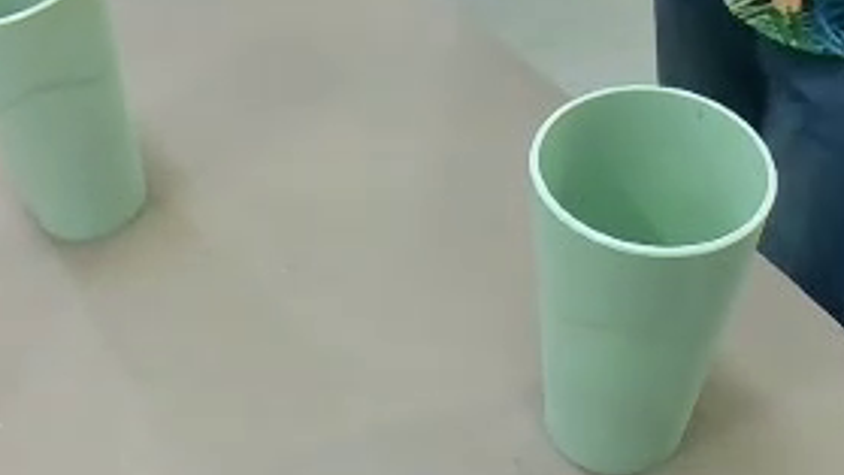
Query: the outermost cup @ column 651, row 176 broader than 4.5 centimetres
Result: yes
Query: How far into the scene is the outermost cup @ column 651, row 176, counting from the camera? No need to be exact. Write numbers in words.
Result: forty-two centimetres
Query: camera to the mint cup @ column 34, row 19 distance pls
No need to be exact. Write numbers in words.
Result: forty-eight centimetres
